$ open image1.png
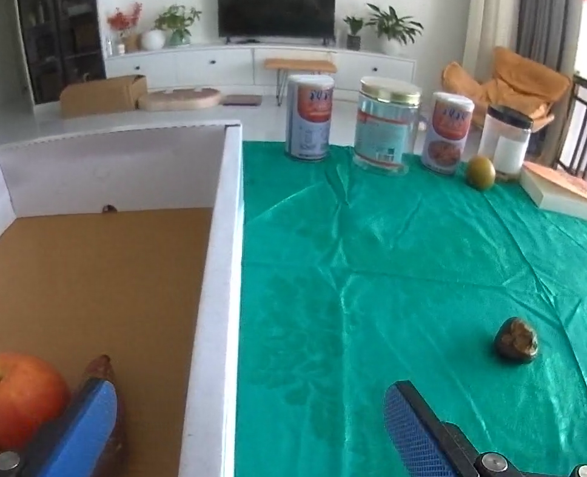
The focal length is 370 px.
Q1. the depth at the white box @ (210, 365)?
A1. 14.0 cm.

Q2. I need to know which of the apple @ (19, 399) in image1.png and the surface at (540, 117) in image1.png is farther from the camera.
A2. The surface at (540, 117) in image1.png.

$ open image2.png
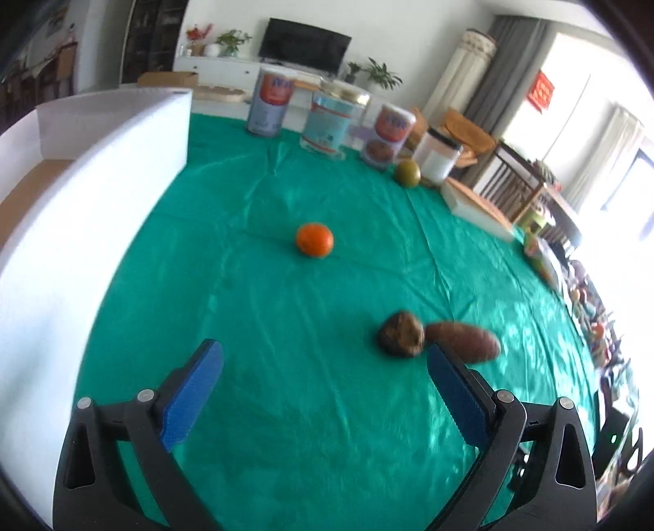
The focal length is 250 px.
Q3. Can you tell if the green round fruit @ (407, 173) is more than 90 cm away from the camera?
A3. No.

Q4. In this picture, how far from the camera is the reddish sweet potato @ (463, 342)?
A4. 19.7 cm.

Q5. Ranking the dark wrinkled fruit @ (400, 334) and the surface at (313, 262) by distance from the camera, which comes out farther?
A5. The surface at (313, 262).

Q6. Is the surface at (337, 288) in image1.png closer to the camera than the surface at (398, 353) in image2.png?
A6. No.

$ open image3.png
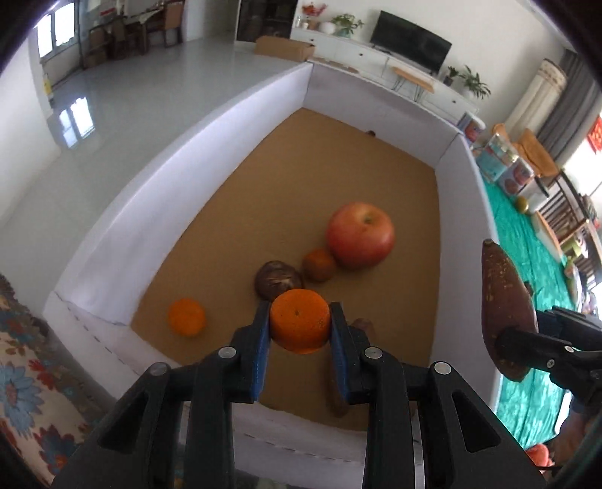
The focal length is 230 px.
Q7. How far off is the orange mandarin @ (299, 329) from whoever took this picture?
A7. 9.7 cm.

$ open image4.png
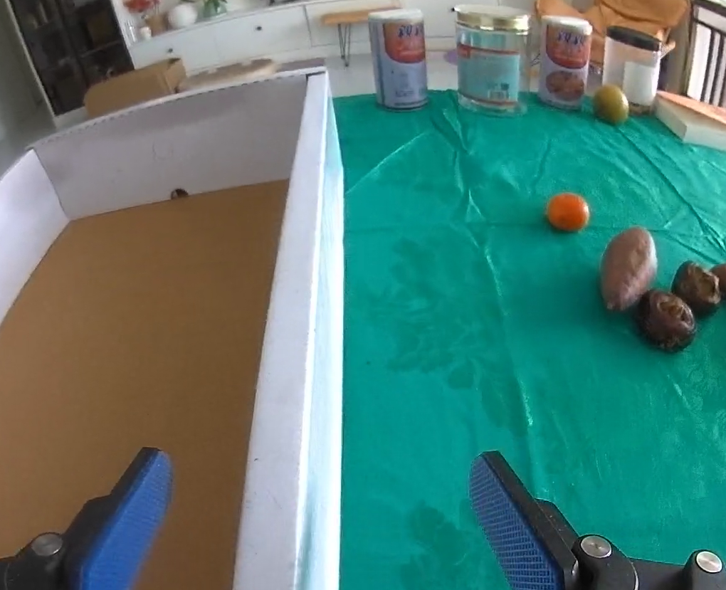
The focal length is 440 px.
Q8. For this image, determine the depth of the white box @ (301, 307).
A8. 13.7 cm.

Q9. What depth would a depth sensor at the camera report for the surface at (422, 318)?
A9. 26.3 cm.

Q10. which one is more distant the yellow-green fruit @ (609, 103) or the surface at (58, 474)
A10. The yellow-green fruit @ (609, 103).

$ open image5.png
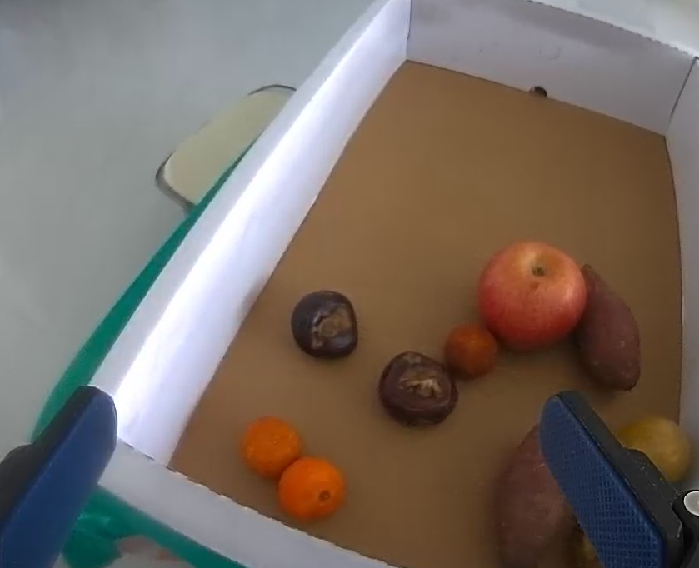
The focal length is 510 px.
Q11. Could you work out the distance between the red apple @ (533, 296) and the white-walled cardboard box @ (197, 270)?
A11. 17.9 cm.

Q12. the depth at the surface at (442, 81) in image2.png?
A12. 189.1 cm.

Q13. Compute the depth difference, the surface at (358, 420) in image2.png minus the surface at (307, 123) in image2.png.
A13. -21.0 cm.

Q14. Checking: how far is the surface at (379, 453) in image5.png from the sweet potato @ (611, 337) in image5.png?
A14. 15.1 cm.

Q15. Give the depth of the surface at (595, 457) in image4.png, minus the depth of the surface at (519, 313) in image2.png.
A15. -12.5 cm.

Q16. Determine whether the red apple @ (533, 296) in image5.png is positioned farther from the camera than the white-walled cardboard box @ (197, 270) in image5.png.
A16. Yes.

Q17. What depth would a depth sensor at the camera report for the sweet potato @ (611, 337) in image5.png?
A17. 27.7 cm.

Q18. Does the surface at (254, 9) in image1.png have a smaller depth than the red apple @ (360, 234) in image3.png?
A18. No.

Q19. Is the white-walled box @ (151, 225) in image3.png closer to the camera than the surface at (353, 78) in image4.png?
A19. Yes.

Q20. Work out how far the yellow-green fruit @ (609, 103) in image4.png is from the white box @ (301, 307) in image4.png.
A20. 51.4 cm.

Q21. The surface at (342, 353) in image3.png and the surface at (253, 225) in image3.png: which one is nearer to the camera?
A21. The surface at (342, 353) in image3.png.

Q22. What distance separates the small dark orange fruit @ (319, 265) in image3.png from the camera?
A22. 20.8 cm.

